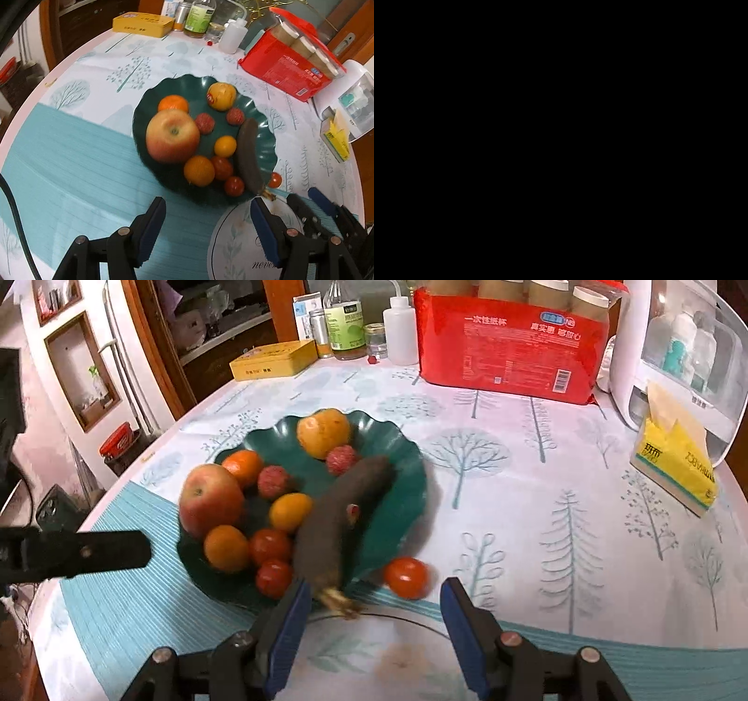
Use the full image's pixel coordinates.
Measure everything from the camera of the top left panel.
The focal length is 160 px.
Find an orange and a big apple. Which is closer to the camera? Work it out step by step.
Orange: at (174, 104), depth ≈ 21.7 cm
Big apple: at (173, 136), depth ≈ 17.5 cm
Depths: 17.5 < 21.7
Closer to the camera: big apple
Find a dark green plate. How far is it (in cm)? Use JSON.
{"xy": [264, 129], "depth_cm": 29.2}
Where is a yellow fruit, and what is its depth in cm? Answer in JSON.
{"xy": [221, 96], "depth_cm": 24.8}
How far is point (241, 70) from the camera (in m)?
0.40
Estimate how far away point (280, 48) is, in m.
0.30
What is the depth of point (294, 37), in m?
0.26
